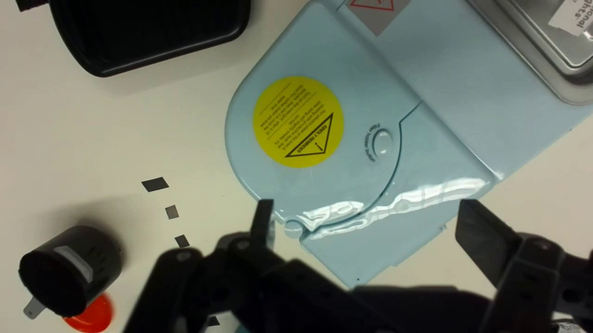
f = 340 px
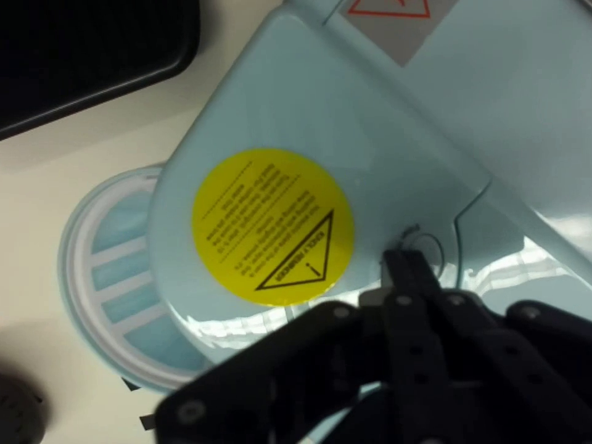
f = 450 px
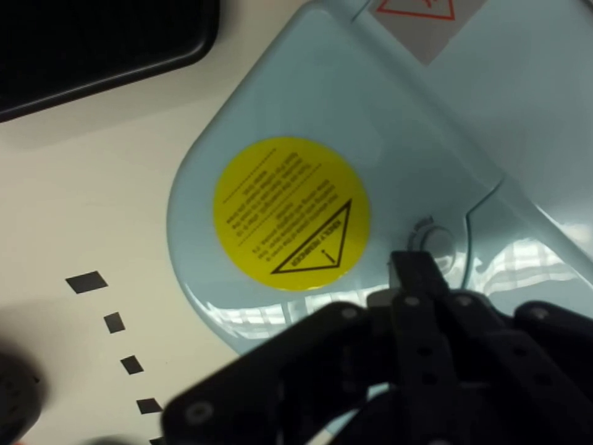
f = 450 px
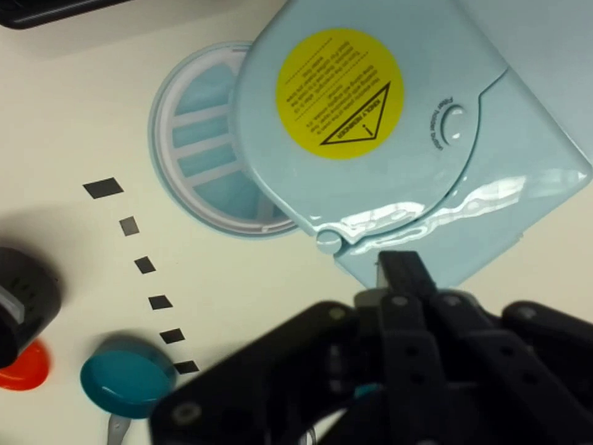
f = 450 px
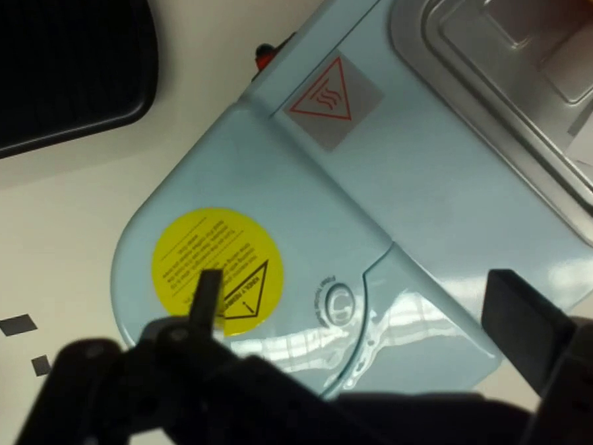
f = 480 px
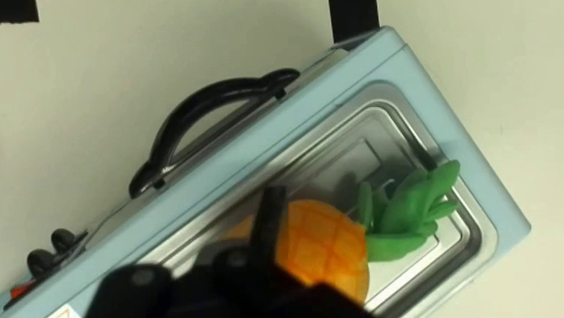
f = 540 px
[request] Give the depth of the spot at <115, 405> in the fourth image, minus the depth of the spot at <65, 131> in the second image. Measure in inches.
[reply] 7.6 in
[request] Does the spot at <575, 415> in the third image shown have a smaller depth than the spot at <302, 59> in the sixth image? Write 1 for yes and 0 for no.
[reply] 1
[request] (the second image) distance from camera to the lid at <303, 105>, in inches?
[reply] 6.3 in
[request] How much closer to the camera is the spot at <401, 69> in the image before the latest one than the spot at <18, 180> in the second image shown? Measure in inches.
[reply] 8.4 in
